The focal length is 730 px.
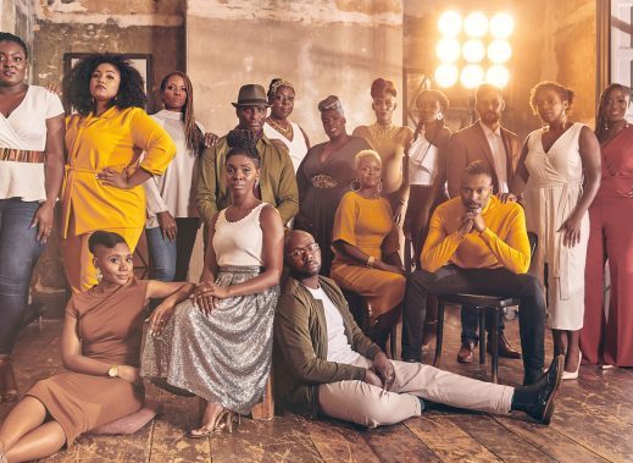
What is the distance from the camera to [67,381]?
2.92 m

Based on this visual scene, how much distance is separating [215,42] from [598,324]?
405 centimetres

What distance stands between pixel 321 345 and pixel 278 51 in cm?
408

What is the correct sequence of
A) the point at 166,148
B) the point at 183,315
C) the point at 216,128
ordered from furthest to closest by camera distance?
the point at 216,128
the point at 166,148
the point at 183,315

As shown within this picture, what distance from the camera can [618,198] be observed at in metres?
4.41

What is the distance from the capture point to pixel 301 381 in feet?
10.6

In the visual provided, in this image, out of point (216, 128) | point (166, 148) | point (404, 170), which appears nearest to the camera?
point (166, 148)

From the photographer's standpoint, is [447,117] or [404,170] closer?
[404,170]

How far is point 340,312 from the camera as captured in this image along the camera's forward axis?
3.44m

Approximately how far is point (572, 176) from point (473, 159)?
2.20 ft

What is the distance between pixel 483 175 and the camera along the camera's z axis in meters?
3.78

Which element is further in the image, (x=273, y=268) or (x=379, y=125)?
(x=379, y=125)

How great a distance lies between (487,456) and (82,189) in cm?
236

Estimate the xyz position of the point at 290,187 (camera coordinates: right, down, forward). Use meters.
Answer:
(-0.14, -0.25, 4.08)

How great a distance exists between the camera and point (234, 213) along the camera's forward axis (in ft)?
10.9

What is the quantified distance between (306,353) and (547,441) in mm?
1046

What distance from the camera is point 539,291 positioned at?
12.4ft

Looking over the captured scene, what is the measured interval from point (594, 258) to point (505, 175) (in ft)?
2.57

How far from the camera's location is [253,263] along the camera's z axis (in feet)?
10.6

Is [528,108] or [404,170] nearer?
[404,170]

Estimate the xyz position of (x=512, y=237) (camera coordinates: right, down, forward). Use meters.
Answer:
(1.05, 0.03, 3.89)

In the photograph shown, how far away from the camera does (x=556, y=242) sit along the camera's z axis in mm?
4252

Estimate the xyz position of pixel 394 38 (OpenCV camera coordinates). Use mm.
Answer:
(741, -1831, 6890)
